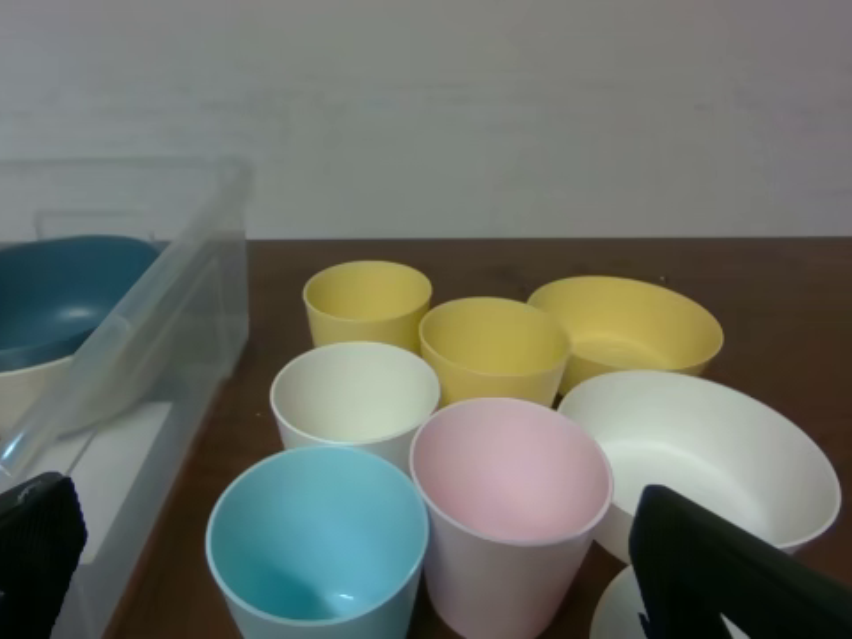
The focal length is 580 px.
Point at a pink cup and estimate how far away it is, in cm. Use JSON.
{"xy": [513, 480], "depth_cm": 26.1}
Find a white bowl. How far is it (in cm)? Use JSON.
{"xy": [691, 437], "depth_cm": 32.2}
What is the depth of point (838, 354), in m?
0.410
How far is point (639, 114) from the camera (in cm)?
53.7
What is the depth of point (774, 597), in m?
0.067
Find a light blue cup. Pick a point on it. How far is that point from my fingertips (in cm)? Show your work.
Where the fingertips would meet: at (346, 528), depth ≈ 9.5 cm
Light blue cup: at (320, 515), depth ≈ 24.4 cm
Ahead = object depth − fingertip depth = 24.4 − 9.5 = 14.9 cm
Right of the fingertips ≈ -1.1 cm
Down from the fingertips ≈ 4.9 cm
Total distance = √(ahead² + right² + down²) = √(14.9² + (-1.1)² + 4.9²) = 15.7 cm
